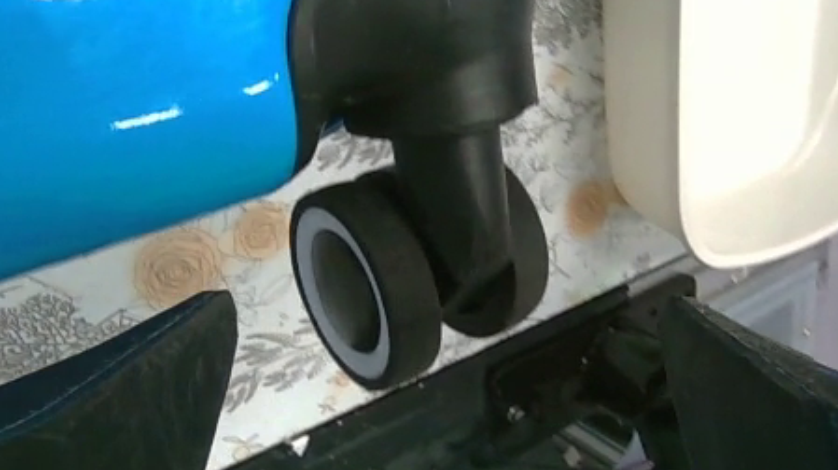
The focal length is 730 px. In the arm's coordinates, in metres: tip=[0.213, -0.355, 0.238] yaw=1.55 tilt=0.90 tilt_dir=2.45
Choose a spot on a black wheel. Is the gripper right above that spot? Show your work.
Black wheel: at (368, 284)
Spot straight below the gripper: (392, 289)
Gap right in the picture ~ 0.001 m
Gap up in the picture ~ -0.002 m
Picture right, in the arm's axes = (cos(yaw), sin(yaw)) = (cos(1.55), sin(1.55)) = (0.021, 1.000)
Picture up, in the arm's axes = (-sin(yaw), cos(yaw)) = (-1.000, 0.021)
Move = gap right * picture right + gap up * picture up = 0.001 * (0.021, 1.000) + (-0.002) * (-1.000, 0.021) = (0.002, 0.001) m
Goal = tip + move = (0.213, -0.355) + (0.002, 0.001) = (0.215, -0.354) m
Length of the move = sqrt(0.002**2 + 0.001**2) = 0.002 m
Lined up (within 0.02 m)? 0.002 < 0.02, so yes
